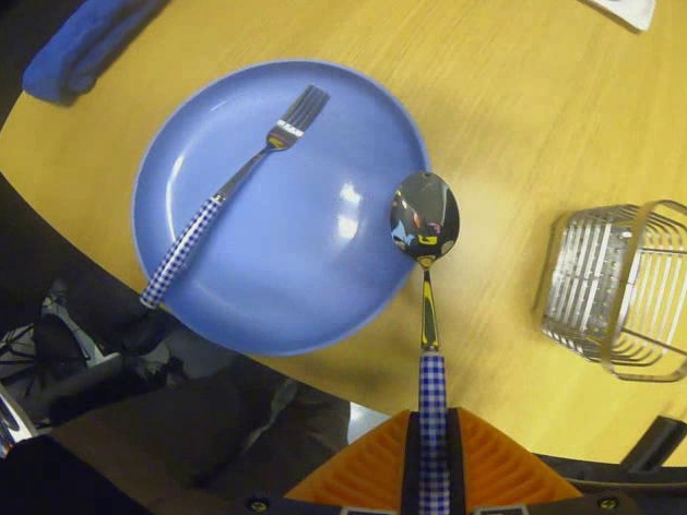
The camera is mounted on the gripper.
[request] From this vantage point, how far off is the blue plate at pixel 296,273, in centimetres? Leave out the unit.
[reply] 24.1
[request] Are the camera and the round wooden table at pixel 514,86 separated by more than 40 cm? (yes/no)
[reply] no
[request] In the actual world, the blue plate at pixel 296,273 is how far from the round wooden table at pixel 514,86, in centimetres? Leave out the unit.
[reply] 21.5
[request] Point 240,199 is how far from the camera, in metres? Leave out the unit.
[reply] 0.244
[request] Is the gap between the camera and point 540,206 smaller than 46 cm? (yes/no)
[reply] yes
